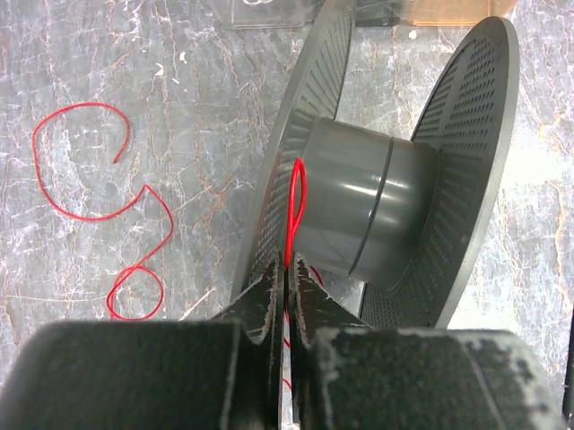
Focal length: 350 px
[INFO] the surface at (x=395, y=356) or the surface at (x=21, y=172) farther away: The surface at (x=21, y=172).
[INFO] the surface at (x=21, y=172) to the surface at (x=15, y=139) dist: 3.3 cm.
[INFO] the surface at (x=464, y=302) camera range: 28.3 cm.
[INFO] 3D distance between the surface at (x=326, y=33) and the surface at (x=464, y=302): 24.0 cm.
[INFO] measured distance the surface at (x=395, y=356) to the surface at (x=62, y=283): 36.9 cm.
